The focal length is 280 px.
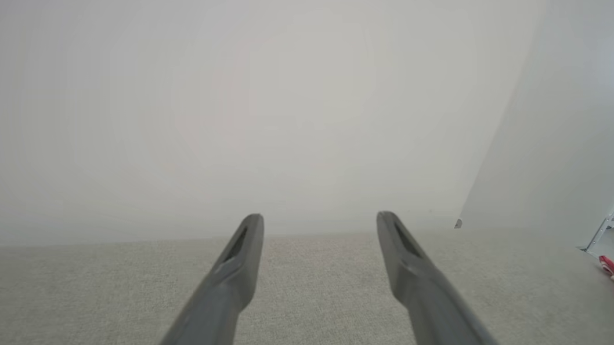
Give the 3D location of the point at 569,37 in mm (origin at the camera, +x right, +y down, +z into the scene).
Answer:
(636, -331, 653)

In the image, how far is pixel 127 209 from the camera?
0.46 metres

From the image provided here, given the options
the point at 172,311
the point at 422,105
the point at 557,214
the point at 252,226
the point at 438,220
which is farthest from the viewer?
the point at 557,214

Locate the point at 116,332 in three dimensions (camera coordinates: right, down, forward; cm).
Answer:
(-14.9, 12.5, 21.5)

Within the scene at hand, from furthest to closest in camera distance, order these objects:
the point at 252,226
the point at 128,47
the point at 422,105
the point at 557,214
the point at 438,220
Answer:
1. the point at 557,214
2. the point at 438,220
3. the point at 422,105
4. the point at 128,47
5. the point at 252,226

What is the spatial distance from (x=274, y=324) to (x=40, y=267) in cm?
24.6

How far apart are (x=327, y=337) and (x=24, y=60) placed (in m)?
0.48

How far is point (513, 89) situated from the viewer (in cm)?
65.3

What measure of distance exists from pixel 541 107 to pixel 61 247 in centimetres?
100.4

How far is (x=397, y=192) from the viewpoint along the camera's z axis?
63.3 centimetres

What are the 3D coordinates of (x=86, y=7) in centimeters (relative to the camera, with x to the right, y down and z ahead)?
(-27.0, -20.3, 36.7)

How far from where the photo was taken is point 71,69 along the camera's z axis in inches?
15.02

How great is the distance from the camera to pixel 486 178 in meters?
0.74

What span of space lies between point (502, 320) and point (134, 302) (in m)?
0.36

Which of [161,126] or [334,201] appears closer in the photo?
[161,126]

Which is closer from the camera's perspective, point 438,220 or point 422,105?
point 422,105

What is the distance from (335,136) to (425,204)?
31.4cm

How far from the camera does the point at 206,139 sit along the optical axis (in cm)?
46.5

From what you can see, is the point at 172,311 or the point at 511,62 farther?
the point at 511,62

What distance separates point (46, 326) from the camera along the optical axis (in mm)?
214

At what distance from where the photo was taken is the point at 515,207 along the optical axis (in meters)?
0.85

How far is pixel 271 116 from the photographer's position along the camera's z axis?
488 millimetres

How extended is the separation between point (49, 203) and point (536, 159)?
44.01 inches
